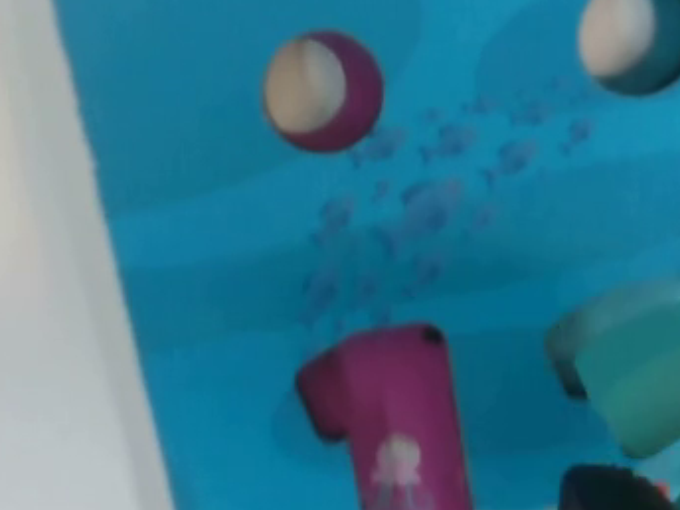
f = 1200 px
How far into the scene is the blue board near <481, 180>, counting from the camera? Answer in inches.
5.2 in.
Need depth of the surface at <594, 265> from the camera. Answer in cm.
The depth is 13.4 cm.
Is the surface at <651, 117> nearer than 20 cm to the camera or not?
yes
